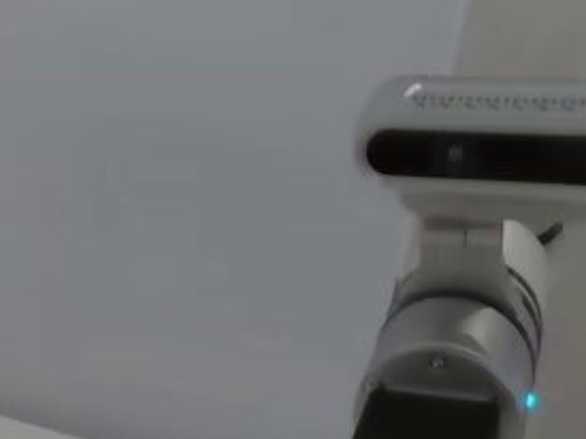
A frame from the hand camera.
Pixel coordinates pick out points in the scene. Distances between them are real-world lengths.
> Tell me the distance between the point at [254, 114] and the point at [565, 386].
My estimate is 42.2 in.
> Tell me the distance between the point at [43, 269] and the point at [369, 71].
My estimate is 9.9 in.
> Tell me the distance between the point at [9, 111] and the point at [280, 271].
My estimate is 8.2 in.
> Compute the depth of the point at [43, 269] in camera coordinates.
33.8 in.
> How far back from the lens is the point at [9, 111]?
About 33.3 in from the camera.
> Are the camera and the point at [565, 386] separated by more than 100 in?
nope
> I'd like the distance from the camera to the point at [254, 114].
Approximately 33.8 in.
